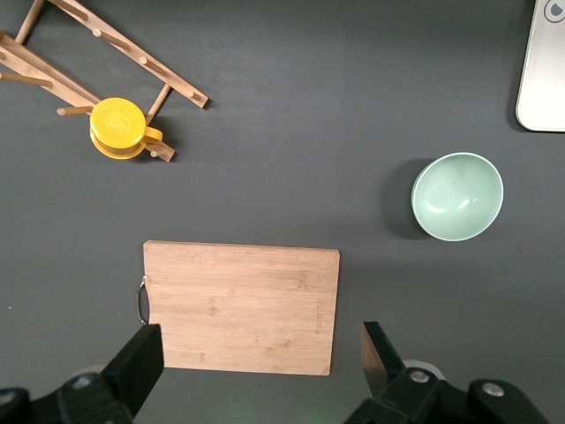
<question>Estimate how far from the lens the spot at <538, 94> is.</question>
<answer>About 52.8 cm from the camera.</answer>
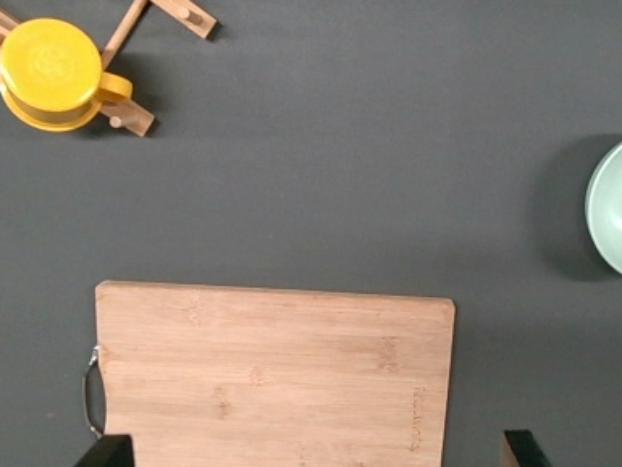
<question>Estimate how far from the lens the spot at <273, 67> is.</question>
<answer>About 55.0 cm from the camera.</answer>
